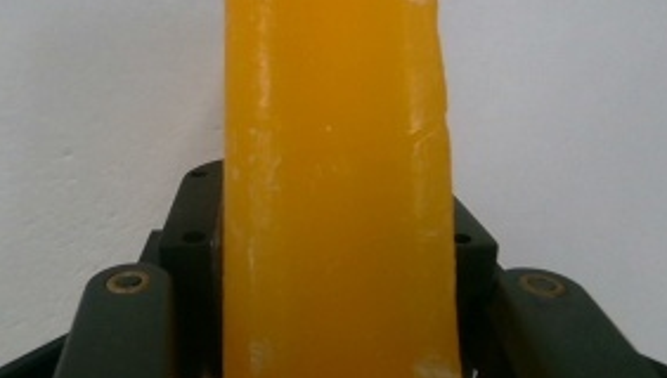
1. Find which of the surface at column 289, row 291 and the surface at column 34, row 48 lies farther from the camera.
The surface at column 34, row 48.
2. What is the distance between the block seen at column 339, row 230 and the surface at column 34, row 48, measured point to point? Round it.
4 in.
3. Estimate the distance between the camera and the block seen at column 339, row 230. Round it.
3 in.
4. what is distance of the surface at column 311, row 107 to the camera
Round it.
3 in.
